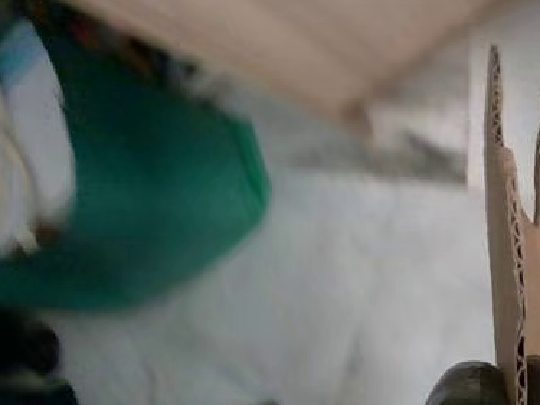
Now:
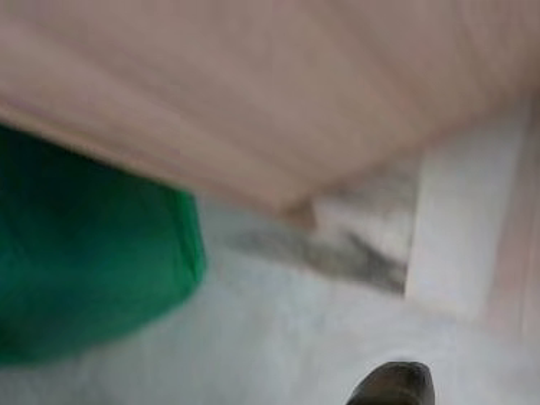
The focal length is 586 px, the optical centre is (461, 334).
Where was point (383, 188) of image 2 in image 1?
[434, 81]
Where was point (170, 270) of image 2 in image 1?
[240, 198]
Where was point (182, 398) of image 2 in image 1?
[264, 322]
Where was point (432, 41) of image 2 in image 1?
out of view
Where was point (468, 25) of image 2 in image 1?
out of view
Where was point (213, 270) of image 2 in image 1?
[279, 194]
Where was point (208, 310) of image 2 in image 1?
[278, 234]
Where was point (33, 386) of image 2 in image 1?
[129, 332]
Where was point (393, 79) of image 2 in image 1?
out of view
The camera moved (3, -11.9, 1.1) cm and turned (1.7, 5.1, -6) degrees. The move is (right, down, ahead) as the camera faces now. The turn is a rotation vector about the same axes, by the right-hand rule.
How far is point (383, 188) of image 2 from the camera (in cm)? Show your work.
Match in image 1: (434, 81)
Lens distortion: small
Corrected for the turn = (434, 81) rotated by (-1.7, -5.1, 6) degrees = (408, 96)
Shift in y = 96 - 188 = -92 px
Pixels from centre = 96 - 334 = -238 px
Depth = (focal length * move down - pixels from centre * move ahead) / shift = (586 * (-11.9) - (-238) * 1.1) / (-92) = (-6973.4 - (-261.8)) / (-92) = -6711.6 / (-92) = 73.0 cm
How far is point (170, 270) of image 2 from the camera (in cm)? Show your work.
Match in image 1: (240, 198)
Lens distortion: small
Corrected for the turn = (240, 198) rotated by (-1.7, -5.1, 6) degrees = (195, 186)
Shift in y = 186 - 270 = -84 px
Pixels from centre = 186 - 334 = -148 px
Depth = (focal length * move down - pixels from centre * move ahead) / shift = (586 * (-11.9) - (-148) * 1.1) / (-84) = (-6973.4 - (-162.8)) / (-84) = -6810.6 / (-84) = 81.1 cm
